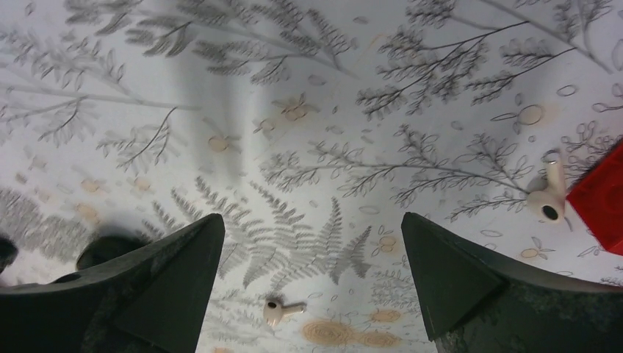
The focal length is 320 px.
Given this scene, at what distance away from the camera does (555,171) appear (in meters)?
0.135

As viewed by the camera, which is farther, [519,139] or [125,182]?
[125,182]

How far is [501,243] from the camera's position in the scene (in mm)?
173

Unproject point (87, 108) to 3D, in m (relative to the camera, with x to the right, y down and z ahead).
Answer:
(-0.105, -0.033, 0.146)

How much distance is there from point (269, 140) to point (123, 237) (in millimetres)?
132

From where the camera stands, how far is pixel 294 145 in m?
0.147

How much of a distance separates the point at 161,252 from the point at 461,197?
13.4cm

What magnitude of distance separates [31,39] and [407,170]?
16.8 centimetres

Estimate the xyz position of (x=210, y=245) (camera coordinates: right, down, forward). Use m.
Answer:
(-0.043, 0.027, 0.131)

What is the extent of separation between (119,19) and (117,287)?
102mm

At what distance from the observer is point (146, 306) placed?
0.082m

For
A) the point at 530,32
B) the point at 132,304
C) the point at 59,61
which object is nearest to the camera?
the point at 132,304

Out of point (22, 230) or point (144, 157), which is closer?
point (144, 157)

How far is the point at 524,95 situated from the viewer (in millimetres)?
121

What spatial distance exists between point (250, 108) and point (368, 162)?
59 mm

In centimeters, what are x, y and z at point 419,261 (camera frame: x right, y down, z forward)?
(4.2, 3.2, 12.6)

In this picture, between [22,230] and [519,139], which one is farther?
[22,230]

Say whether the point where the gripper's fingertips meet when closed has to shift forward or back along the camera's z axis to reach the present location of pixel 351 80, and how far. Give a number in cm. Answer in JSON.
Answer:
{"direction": "back", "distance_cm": 2.5}

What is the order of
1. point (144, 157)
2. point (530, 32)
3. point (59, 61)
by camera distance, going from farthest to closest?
point (144, 157) → point (59, 61) → point (530, 32)

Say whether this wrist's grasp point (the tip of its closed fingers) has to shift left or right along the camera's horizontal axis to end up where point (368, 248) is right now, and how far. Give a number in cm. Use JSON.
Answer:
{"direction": "right", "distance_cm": 3.3}

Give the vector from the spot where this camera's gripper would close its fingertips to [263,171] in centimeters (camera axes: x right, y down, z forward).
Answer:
(-2.5, -2.2, 0.9)

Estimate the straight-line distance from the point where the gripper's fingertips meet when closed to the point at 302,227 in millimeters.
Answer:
34

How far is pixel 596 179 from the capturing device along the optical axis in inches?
5.32

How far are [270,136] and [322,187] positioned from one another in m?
0.037

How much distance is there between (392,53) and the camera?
0.382 ft

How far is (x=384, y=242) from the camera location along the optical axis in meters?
0.182

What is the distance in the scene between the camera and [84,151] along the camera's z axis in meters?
0.162
